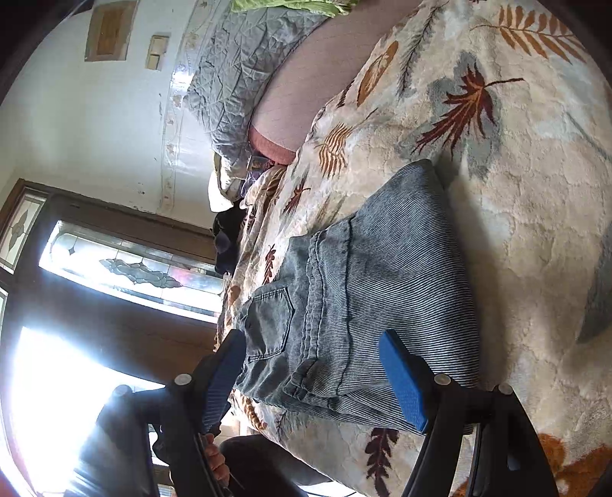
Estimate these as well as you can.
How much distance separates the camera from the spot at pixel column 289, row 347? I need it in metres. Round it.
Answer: 0.29 m, roughly.
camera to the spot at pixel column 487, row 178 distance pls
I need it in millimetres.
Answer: Roughly 114 mm from the viewpoint.
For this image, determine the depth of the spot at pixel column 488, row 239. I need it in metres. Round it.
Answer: The spot at pixel column 488, row 239 sits about 0.11 m away.
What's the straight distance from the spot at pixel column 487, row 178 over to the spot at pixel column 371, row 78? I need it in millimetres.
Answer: Estimated: 346 mm.
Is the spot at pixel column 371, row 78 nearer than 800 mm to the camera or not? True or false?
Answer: true
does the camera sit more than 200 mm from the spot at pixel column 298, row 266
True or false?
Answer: true
